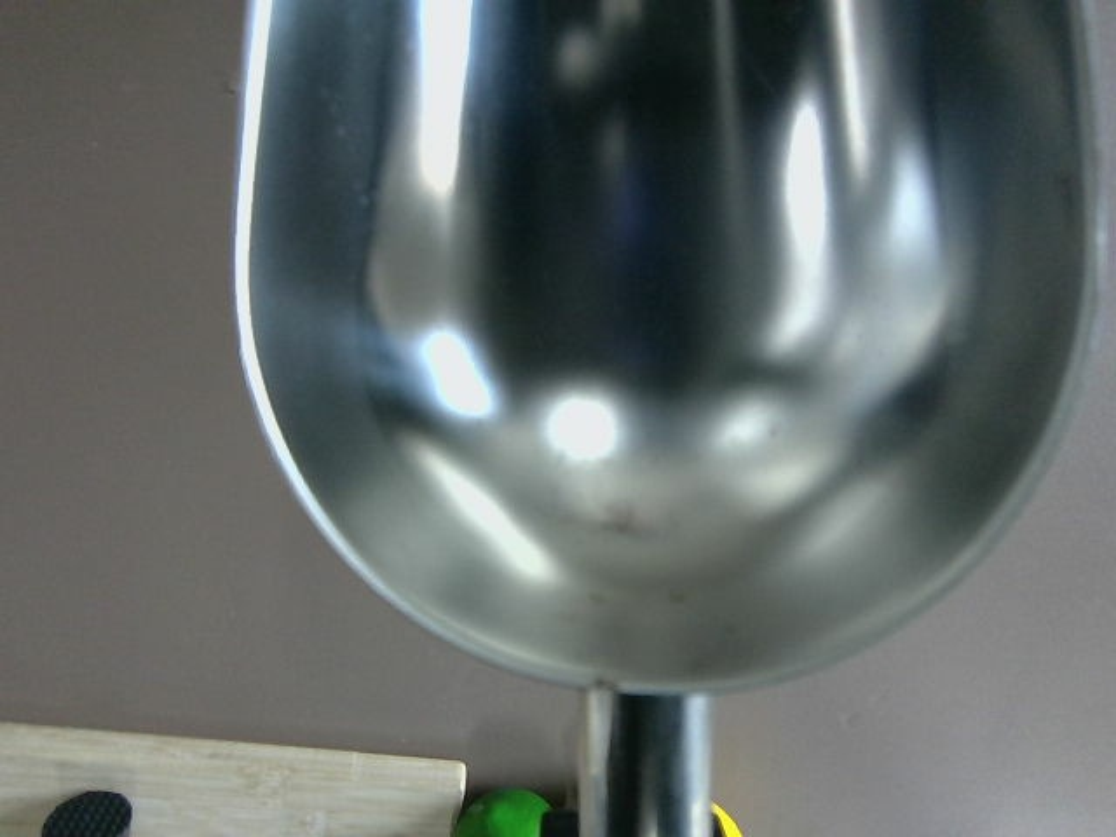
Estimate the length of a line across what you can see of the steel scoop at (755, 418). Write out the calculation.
True span ≈ 13.5 cm
Edges: (262, 418), (1057, 418)
Span in the image = 1057 - 262 = 795 px
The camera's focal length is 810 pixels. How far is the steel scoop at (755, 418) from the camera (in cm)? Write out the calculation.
Distance from the camera = focal length × true span / span in the image = 810 × 13.5 / 795 = 13.8 cm
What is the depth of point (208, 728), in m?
0.35
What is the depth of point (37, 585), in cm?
32.3
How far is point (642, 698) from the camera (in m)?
0.10
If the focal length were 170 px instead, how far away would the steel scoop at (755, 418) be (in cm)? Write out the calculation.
Distance from the camera = focal length × true span / span in the image = 170 × 13.5 / 795 = 2.9 cm
